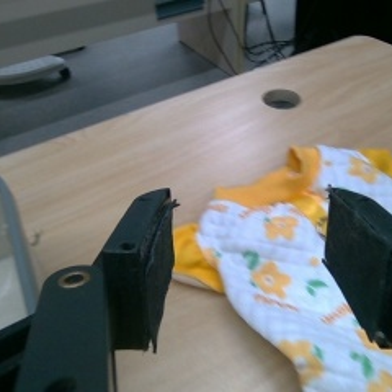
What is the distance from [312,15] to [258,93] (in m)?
1.17

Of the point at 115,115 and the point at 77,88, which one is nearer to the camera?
the point at 115,115

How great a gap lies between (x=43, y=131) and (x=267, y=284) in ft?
4.47

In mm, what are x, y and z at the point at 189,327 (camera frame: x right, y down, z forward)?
(-4, 91, 246)

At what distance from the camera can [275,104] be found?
439 mm

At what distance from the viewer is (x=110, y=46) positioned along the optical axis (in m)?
1.93

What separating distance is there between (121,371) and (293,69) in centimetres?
44.3

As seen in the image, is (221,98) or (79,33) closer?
(221,98)

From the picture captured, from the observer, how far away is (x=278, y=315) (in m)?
0.22

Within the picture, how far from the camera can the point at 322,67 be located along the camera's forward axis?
0.50m

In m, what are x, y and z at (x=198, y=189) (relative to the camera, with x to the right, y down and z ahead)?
(0.003, -0.005, 0.339)

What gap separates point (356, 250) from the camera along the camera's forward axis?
3.19 inches

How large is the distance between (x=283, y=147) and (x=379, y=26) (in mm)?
980

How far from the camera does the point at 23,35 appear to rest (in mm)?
1164

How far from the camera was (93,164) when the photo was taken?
37.7cm

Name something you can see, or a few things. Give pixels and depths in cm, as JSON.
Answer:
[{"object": "dress", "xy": [276, 245], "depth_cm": 26.0}]

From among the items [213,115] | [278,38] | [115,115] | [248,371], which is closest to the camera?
[248,371]

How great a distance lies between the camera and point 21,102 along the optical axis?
1.58 metres
